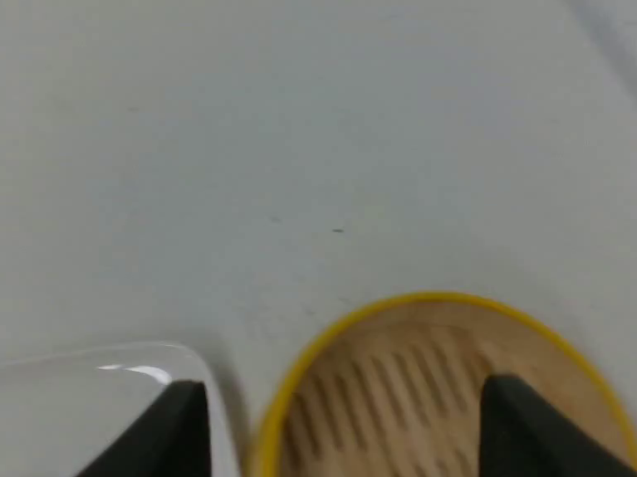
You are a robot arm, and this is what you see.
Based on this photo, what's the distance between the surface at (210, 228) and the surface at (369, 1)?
26.0 cm

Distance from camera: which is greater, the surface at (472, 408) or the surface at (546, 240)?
the surface at (546, 240)

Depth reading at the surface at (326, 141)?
51.5 cm

